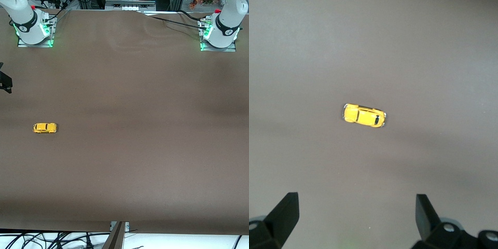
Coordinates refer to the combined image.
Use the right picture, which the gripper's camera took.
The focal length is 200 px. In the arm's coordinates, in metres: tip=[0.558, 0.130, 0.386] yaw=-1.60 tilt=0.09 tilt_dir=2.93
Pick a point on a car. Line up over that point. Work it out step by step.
Car: pixel (364, 116)
Going straight down, the gripper lands at: (368, 120)
Error right in the picture ≈ -0.010 m
Error up in the picture ≈ 0.011 m
Picture right, in the arm's axes = (cos(yaw), sin(yaw)) = (cos(-1.60), sin(-1.60)) = (-0.029, -1.000)
Picture up, in the arm's axes = (-sin(yaw), cos(yaw)) = (1.000, -0.029)
Move = error right × picture right + error up × picture up = -0.010 × (-0.029, -1.000) + 0.011 × (1.000, -0.029) = (0.011, 0.010) m
Goal = tip + move = (0.558, 0.130) + (0.011, 0.010) = (0.569, 0.140) m
Distance to move = √(0.011² + 0.010²) = 0.015 m
Lined up before the move (within 0.02 m)? 0.015 < 0.02, so yes
